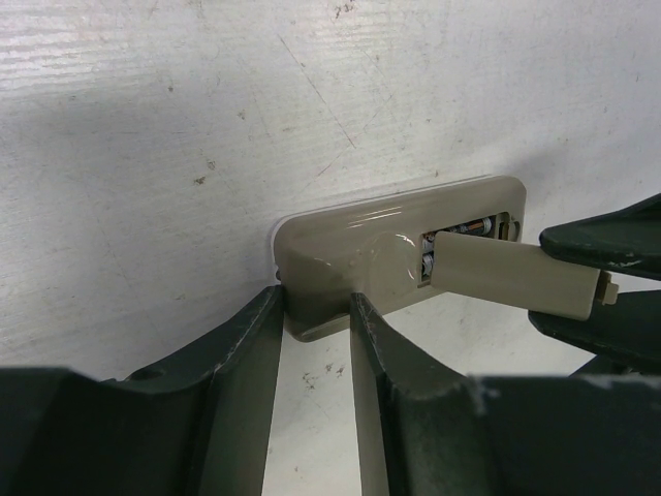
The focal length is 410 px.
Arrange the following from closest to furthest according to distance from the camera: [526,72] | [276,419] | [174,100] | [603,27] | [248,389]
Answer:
[248,389]
[174,100]
[276,419]
[526,72]
[603,27]

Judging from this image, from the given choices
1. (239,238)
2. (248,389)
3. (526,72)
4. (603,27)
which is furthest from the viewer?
(603,27)

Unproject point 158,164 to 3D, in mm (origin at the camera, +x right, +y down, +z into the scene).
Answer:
(-52, -27, 124)

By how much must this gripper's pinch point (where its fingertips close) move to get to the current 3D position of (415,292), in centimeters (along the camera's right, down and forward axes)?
(4.1, 0.0, 2.0)

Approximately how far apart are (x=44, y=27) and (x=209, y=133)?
0.156ft

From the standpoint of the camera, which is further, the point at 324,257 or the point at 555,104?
the point at 555,104

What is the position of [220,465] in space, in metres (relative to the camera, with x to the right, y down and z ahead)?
(-0.018, 0.036, 0.068)

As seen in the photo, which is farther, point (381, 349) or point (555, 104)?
point (555, 104)

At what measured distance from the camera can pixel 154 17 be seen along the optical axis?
11.3 centimetres

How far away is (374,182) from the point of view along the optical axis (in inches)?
6.70

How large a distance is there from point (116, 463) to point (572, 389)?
0.044 m

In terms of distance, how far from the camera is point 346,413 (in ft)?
0.652

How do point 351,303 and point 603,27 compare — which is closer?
point 351,303

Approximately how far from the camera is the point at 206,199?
135mm

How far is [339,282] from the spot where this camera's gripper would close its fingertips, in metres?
0.011

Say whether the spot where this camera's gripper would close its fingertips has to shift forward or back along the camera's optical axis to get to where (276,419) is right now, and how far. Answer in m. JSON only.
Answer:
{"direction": "forward", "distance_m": 0.026}

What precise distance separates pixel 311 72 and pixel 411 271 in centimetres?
8.5

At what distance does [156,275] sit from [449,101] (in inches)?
5.58

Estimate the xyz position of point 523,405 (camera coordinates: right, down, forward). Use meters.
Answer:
(0.015, 0.012, 0.032)

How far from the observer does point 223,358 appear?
0.085 m

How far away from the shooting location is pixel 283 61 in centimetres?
13.6

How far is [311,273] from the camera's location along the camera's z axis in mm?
147

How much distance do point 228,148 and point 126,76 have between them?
0.035 meters

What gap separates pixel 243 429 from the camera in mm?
82

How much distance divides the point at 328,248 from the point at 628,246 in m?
0.094

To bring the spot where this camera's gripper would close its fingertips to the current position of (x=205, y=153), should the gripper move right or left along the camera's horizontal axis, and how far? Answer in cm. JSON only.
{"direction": "left", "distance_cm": 3.5}

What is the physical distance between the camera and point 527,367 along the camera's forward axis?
28.5 cm
